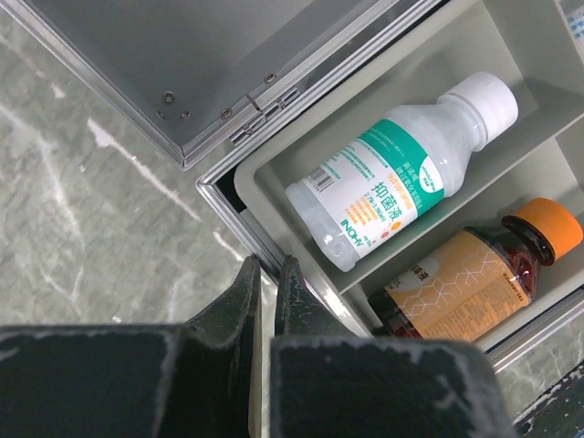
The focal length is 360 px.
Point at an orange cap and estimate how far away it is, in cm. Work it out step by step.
Pixel: (544, 213)
Edges: (541, 233), (566, 209)
Span in the image = sqrt((566 - 541)^2 + (233 - 209)^2) = 35 px
Physical span: about 1.6 cm
Distance = focal length * physical span / span in the image = 360 * 1.6 / 35 = 16.5 cm
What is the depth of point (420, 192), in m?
0.141
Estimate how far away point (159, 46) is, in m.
0.215
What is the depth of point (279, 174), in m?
0.170
